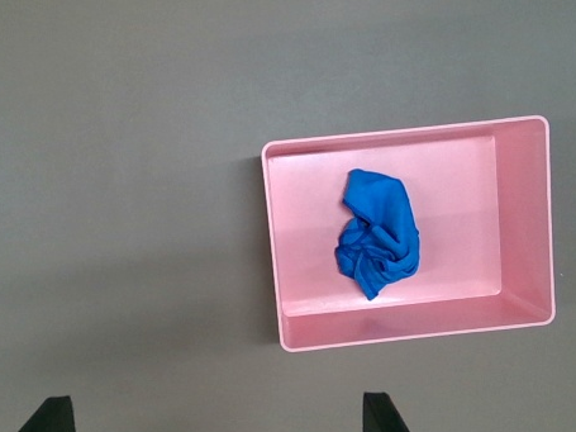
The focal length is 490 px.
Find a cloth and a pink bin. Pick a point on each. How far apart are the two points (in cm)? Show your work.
Cloth: pixel (379, 242), depth ≈ 60.4 cm
Pink bin: pixel (474, 177), depth ≈ 63.7 cm
Difference in the image plane ≈ 15.7 cm
Depth difference = 63.7 - 60.4 = 3.3 cm
Straight-line distance = sqrt(difference in the image plane^2 + depth difference^2) = sqrt(15.7^2 + 3.3^2) = 16.0 cm
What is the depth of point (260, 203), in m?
0.639
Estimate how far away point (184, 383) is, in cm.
66.7
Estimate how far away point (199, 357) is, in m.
0.663
